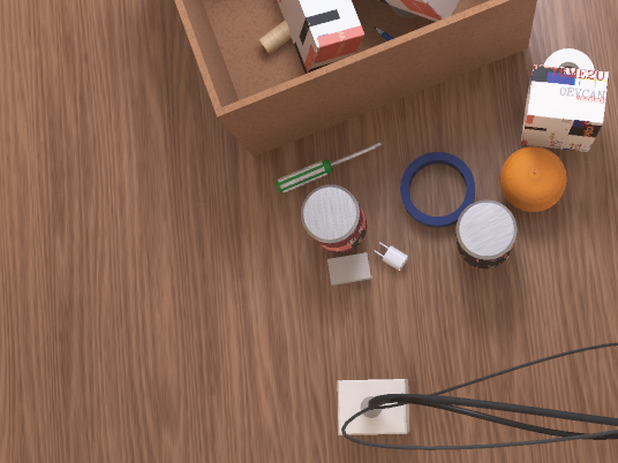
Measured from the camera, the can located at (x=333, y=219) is 1.33 meters away.
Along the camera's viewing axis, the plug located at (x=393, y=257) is 1.40 meters out.
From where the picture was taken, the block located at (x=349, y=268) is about 1.41 meters away.
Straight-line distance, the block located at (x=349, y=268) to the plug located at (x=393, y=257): 0.06 meters.
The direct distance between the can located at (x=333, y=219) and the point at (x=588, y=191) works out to 0.35 meters.
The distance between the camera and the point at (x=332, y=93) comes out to 1.32 meters.
